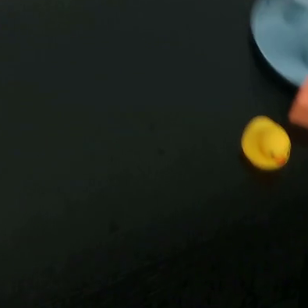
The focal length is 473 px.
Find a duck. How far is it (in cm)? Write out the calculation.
Location: (266, 142)
Endpoints: (247, 125), (286, 164)
Apparent span = sqrt((286 - 247)**2 + (164 - 125)**2) = 55 px
Real span ~ 5.7 cm
Distance = focal length * real span / apparent span = 473 * 5.7 / 55 = 49.0 cm
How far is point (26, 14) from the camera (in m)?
0.591
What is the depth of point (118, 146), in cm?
49.7
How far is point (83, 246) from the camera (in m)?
0.444
